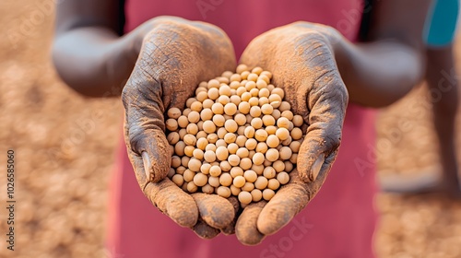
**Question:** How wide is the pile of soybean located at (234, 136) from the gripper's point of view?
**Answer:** 100 mm

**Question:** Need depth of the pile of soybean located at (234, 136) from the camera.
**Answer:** 599 mm

